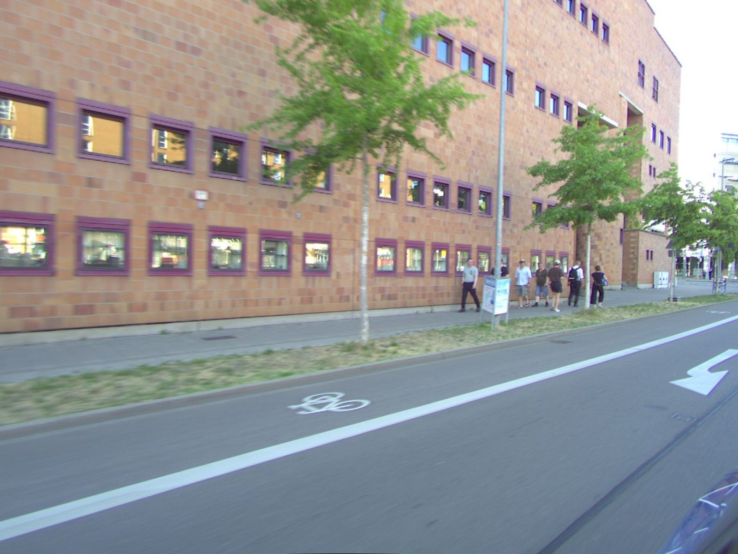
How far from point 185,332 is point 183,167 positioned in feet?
10.4

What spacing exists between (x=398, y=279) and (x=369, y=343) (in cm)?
510

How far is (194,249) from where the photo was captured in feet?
30.2

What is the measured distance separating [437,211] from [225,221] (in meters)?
7.07

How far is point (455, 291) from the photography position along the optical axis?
49.4 ft

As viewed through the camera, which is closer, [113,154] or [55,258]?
[55,258]

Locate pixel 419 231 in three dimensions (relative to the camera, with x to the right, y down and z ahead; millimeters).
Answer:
(1511, -1329, 13798)

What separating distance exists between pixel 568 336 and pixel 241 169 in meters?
8.54

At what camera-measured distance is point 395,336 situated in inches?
371

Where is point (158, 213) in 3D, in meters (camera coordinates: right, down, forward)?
(-4.09, -1.20, 8.71)

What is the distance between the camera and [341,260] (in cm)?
1183

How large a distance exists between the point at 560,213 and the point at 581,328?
142 inches

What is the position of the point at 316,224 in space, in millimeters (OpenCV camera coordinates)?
(-1301, -1244, 11273)

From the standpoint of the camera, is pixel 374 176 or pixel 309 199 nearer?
pixel 309 199

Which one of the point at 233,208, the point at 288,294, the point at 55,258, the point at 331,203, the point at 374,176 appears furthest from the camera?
the point at 374,176

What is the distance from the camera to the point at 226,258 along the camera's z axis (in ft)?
33.0

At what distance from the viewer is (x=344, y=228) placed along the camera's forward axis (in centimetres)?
1184

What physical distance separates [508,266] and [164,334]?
1032cm

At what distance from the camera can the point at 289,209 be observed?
422 inches

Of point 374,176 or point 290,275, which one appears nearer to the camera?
point 290,275

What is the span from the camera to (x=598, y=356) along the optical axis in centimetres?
857

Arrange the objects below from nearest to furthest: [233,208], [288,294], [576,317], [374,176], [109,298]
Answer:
1. [109,298]
2. [233,208]
3. [288,294]
4. [374,176]
5. [576,317]

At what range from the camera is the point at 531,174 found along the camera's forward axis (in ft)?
59.1
